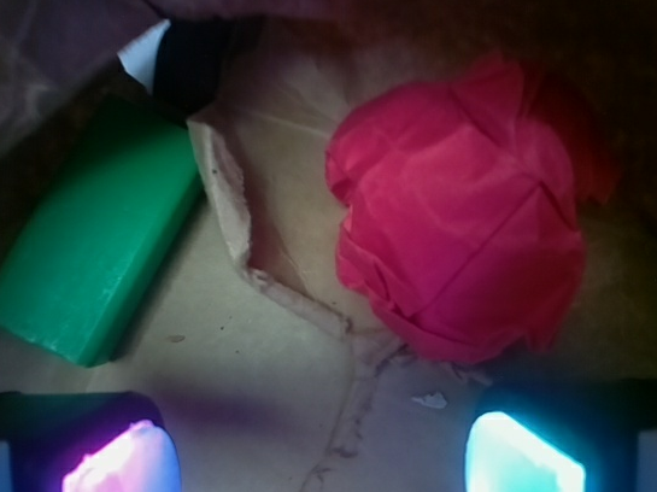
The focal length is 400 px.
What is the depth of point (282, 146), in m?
0.11
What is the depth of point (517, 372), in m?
0.09
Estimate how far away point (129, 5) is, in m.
0.06
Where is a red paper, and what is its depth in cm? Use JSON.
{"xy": [459, 175], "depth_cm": 6.1}
